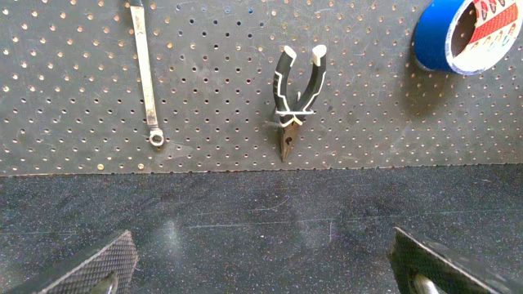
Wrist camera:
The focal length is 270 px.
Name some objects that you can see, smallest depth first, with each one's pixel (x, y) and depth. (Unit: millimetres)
1. blue tape roll: [435, 28], 298 mm
2. black pliers: [292, 113], 313 mm
3. metal wrench: [156, 135], 339 mm

